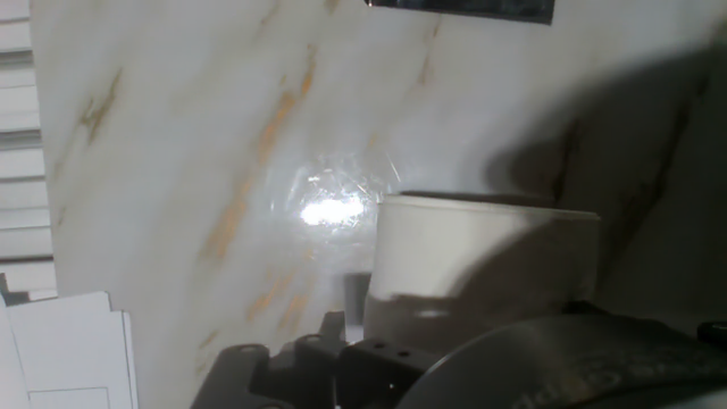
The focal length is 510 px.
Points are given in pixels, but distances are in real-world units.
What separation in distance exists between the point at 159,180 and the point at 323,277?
0.106 metres

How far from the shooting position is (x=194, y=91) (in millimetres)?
284

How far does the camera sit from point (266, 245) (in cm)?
28.3

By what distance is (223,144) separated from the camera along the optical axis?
28.3cm

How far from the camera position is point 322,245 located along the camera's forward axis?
0.921 ft

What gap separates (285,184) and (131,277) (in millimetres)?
102

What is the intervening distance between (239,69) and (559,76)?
17.2cm

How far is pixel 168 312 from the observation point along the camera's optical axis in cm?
28.7

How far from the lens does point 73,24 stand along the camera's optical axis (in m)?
0.287

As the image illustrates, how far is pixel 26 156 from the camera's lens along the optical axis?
0.953 feet

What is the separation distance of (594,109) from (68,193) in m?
0.290

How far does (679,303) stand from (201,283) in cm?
25.5

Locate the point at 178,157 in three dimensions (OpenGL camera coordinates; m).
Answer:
(-0.106, 0.027, -0.285)

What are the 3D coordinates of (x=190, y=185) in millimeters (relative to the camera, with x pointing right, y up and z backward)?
(-100, 12, -285)

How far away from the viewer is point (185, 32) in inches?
11.15

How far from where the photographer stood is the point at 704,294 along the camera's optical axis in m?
0.267

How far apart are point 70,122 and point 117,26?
0.194 ft

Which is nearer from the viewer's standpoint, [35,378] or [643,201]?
[643,201]

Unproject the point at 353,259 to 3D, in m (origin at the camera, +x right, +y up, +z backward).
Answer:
(-0.009, -0.029, -0.280)

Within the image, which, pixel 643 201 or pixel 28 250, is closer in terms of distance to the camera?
pixel 643 201
